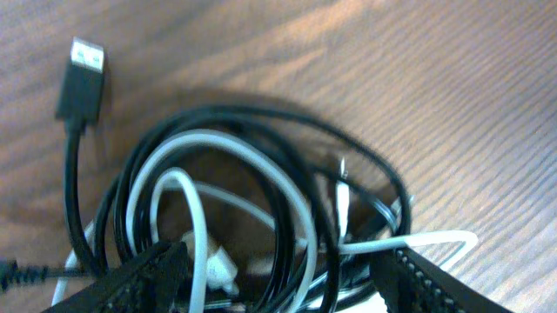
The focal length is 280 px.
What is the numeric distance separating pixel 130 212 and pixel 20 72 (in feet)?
0.289

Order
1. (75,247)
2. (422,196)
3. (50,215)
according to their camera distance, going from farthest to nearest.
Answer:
(422,196) > (50,215) > (75,247)

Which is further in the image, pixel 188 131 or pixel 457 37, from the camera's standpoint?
pixel 457 37

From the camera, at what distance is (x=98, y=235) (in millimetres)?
120

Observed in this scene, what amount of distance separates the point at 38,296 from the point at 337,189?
0.460 ft

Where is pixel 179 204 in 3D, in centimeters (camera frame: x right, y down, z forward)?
(-4.7, 2.2, 13.2)

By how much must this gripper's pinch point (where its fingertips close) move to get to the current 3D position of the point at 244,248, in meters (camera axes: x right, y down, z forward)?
(-0.016, 0.009, 0.038)

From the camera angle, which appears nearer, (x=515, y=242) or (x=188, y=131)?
(x=188, y=131)

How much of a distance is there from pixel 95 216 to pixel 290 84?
11.0cm

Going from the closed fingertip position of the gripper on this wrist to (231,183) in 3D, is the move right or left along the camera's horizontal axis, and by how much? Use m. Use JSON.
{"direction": "left", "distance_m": 0.022}

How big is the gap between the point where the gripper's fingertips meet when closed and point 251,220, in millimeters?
42

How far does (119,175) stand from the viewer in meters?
0.128

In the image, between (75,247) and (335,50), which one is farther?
(335,50)

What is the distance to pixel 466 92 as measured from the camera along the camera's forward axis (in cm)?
15.8

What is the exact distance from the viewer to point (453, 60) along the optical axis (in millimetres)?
160

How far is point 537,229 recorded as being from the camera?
0.153m

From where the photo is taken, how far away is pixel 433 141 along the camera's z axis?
152mm

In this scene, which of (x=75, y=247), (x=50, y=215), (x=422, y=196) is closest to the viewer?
(x=75, y=247)

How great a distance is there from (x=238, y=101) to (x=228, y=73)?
15 mm

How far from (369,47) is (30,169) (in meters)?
0.176

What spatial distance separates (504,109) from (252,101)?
0.143 metres

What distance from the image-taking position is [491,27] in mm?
166

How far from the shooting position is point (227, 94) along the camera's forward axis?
0.141 metres

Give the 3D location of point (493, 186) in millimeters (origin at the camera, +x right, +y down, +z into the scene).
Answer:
(116, 16, 153)

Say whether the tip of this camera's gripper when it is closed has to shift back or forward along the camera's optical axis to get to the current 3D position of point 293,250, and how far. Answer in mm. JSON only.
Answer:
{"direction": "forward", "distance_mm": 24}

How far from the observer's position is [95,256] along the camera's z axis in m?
0.107

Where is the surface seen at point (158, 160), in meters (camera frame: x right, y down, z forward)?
(-0.050, 0.001, 0.115)
